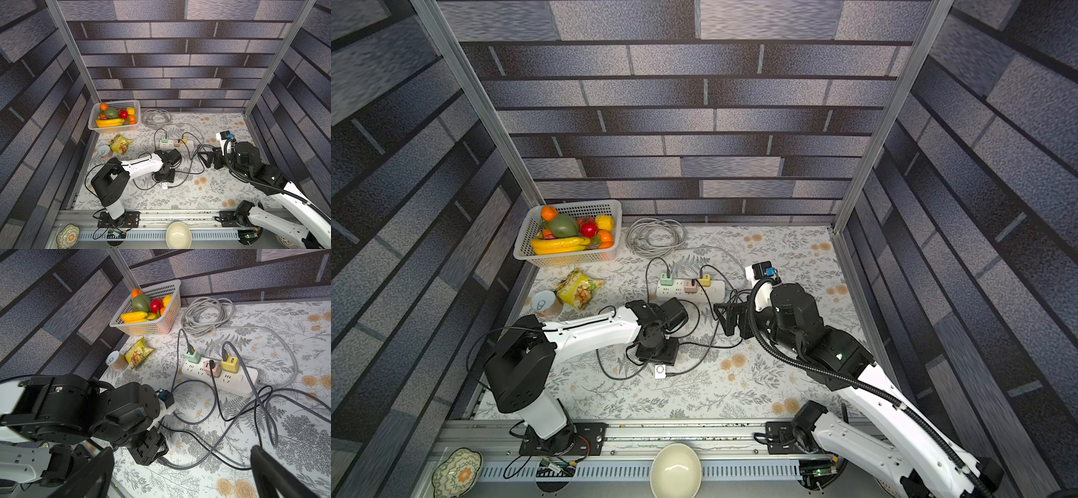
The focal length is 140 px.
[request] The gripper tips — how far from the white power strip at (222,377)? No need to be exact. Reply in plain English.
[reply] The gap between the jaw tips and the white power strip at (222,377) is about 34 centimeters.
